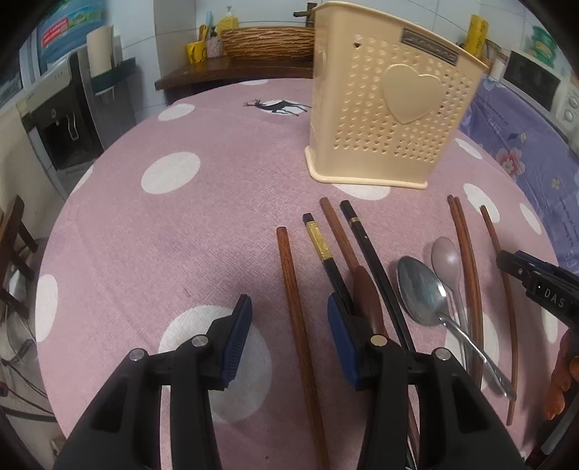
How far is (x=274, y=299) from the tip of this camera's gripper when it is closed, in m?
0.009

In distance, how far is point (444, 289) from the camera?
5.39 inches

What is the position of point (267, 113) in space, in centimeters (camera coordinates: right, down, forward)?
(-3.3, -19.0, 28.5)

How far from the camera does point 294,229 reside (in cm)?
16.3

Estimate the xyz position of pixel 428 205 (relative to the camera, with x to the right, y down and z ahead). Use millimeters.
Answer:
(139, -37, 190)

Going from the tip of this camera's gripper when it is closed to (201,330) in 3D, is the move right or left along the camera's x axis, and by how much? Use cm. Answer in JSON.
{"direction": "left", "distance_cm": 5.2}

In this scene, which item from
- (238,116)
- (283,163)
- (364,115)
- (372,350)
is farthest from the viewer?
(238,116)

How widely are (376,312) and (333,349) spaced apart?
3.2 centimetres

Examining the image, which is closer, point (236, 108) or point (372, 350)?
point (372, 350)

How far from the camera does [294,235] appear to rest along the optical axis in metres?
0.160

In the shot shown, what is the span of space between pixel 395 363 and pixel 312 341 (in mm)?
64

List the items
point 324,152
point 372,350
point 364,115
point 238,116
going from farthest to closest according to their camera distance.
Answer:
1. point 238,116
2. point 324,152
3. point 364,115
4. point 372,350

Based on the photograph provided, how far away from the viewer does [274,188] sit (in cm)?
18.7

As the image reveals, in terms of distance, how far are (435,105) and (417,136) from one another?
0.117 ft

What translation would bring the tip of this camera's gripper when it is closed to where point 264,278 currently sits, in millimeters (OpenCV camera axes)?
(-16, -12, 9)

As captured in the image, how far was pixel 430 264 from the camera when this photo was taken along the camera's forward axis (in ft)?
0.495

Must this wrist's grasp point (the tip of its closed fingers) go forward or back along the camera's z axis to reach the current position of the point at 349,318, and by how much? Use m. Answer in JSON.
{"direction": "back", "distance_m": 0.041}

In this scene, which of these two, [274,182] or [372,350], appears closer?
[372,350]

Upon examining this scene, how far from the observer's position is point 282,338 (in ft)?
0.387

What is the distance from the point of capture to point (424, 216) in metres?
0.181

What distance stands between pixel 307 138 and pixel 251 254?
16.9 centimetres

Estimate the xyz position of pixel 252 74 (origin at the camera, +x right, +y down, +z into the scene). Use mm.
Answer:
(-117, -523, 538)

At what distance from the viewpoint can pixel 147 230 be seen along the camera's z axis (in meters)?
0.155

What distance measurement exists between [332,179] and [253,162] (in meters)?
0.080

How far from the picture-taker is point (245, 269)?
0.467 feet

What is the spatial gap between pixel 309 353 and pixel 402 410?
75 millimetres

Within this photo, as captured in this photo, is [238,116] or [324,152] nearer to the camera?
[324,152]
